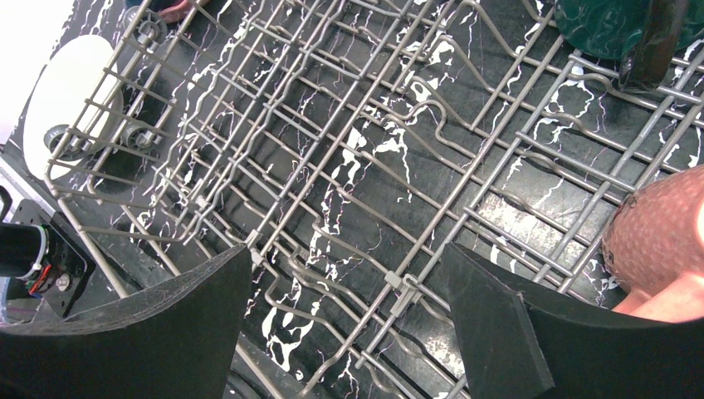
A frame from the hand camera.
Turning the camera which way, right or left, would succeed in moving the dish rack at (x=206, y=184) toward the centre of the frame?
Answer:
Left.
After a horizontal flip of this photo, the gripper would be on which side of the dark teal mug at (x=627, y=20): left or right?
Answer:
Right.
